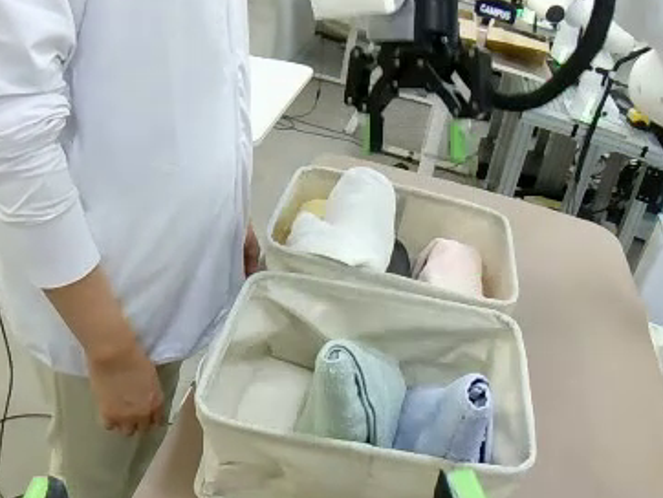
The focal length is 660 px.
The spot at [72, 216] — depth (inches)? Just the number.
24.3

The spot at [438, 357] — depth (inches)? Just the number.
27.4

The spot at [343, 288] — depth (inches)? Just the number.
26.5

The spot at [359, 121] — depth (inches)? Just the number.
152.8

The spot at [590, 260] — depth (inches)? Just the number.
42.9

The spot at [568, 108] — depth (inches)? Just the number.
90.6

